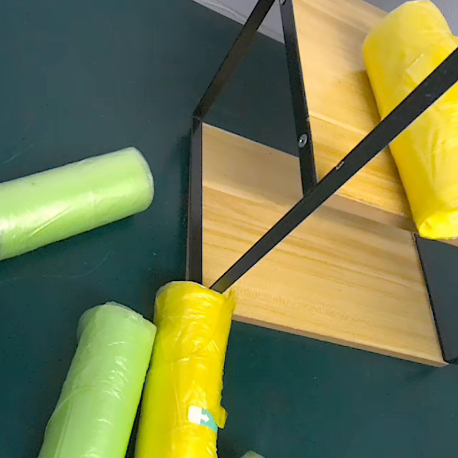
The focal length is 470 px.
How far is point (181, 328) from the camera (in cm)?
33.9
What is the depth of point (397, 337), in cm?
46.6
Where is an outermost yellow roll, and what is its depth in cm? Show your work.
Position in the image: (193, 313)
Edges: (146, 380), (220, 390)
Span in pixels = √((220 - 146)² + (390 - 380)²) = 75 px
True span ≈ 5.2 cm
Depth = focal length × true span / span in pixels = 470 × 5.2 / 75 = 32.6 cm
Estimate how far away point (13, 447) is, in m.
0.31
